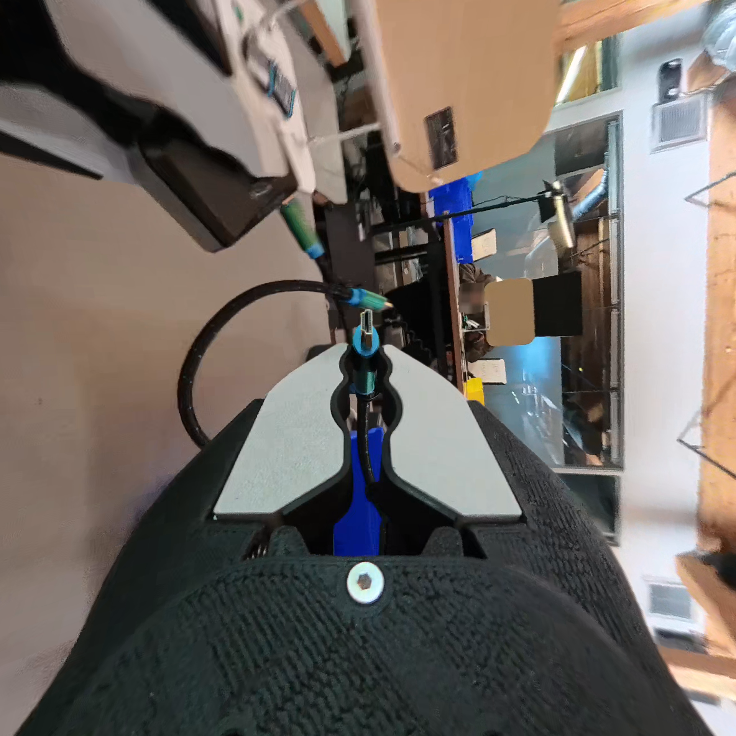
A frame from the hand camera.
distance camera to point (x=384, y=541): 0.4 m
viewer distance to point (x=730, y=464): 3.1 m
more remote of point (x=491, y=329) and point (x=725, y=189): Point (x=725, y=189)
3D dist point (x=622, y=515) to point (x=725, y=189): 3.5 m
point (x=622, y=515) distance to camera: 3.6 m
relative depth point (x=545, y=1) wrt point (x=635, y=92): -2.5 m
